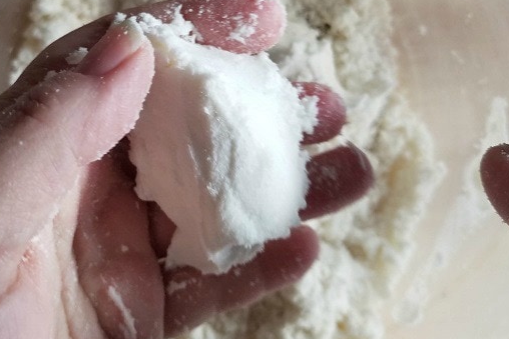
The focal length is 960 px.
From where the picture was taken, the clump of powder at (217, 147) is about 23.6 cm away.
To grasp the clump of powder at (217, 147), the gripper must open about 4.6 cm.
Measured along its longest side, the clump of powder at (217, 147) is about 6.5 cm.
